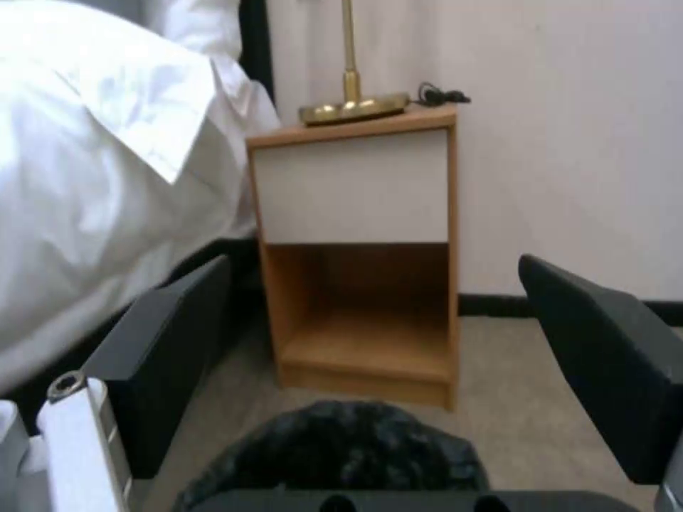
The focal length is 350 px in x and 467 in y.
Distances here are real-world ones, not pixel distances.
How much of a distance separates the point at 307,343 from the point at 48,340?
520 mm

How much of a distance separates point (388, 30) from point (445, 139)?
400 mm

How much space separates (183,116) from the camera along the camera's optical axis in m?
0.42

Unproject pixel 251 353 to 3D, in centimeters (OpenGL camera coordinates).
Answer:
(-24.9, -19.0, -94.7)

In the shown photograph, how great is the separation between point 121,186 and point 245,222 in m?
0.31

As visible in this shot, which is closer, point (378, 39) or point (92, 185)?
point (92, 185)

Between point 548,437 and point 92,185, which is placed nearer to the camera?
point 92,185

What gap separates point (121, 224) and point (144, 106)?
113mm

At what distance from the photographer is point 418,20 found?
826 millimetres

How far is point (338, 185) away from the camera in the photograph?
63.9 cm

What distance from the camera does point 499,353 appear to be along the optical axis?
826 mm

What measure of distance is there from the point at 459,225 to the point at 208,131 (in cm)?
66.3

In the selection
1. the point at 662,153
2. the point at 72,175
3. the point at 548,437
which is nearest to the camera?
the point at 72,175

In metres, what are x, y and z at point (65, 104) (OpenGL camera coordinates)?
(-0.326, 0.136, -0.408)

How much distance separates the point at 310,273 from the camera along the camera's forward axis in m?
0.94

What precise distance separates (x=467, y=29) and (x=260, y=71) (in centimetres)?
52.3

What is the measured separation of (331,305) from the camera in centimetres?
96.1

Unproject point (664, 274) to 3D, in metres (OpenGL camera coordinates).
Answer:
(0.750, -0.027, -0.810)

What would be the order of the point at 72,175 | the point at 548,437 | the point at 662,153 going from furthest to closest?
the point at 662,153 > the point at 548,437 > the point at 72,175

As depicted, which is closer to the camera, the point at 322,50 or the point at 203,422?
the point at 203,422

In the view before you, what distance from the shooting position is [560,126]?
794mm

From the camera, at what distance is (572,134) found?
2.596 ft

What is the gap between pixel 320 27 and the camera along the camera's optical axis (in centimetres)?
89.2
